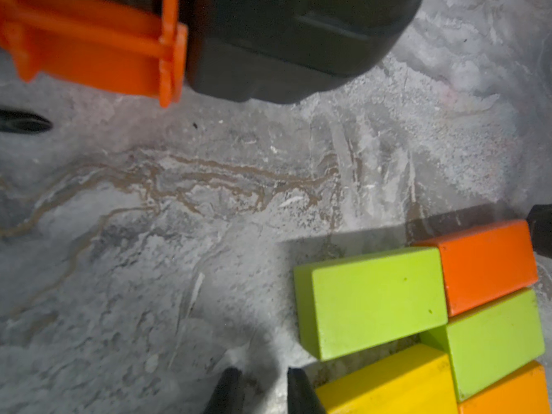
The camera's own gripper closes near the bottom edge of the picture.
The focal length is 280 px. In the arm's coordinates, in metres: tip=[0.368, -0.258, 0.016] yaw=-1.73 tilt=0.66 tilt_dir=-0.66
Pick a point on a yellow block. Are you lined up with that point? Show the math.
Yellow block: at (392, 405)
Spot straight below the gripper: (261, 379)
Gap right in the picture: about 0.046 m
Gap up in the picture: about -0.011 m
Picture right, in the arm's axes = (cos(yaw), sin(yaw)) = (cos(-1.73), sin(-1.73)) = (-0.159, -0.987)
Picture up, in the arm's axes = (-sin(yaw), cos(yaw)) = (0.987, -0.159)
Move = gap right * picture right + gap up * picture up = 0.046 * (-0.159, -0.987) + (-0.011) * (0.987, -0.159) = (-0.018, -0.044) m
Goal = tip + move = (0.368, -0.258) + (-0.018, -0.044) = (0.350, -0.302) m
Distance to move = sqrt((-0.018)^2 + (-0.044)^2) = 0.048 m
Lined up (within 0.02 m)? 0.048 >= 0.02, so no
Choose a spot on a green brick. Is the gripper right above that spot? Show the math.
Green brick: at (369, 300)
Spot straight below the gripper: (261, 379)
Gap right in the picture: about 0.038 m
Gap up in the picture: about 0.025 m
Picture right, in the arm's axes = (cos(yaw), sin(yaw)) = (cos(-1.73), sin(-1.73)) = (-0.159, -0.987)
Picture up, in the arm's axes = (-sin(yaw), cos(yaw)) = (0.987, -0.159)
Move = gap right * picture right + gap up * picture up = 0.038 * (-0.159, -0.987) + 0.025 * (0.987, -0.159) = (0.019, -0.041) m
Goal = tip + move = (0.368, -0.258) + (0.019, -0.041) = (0.387, -0.299) m
Distance to move = sqrt(0.019^2 + (-0.041)^2) = 0.045 m
Lined up (within 0.02 m)? 0.045 >= 0.02, so no
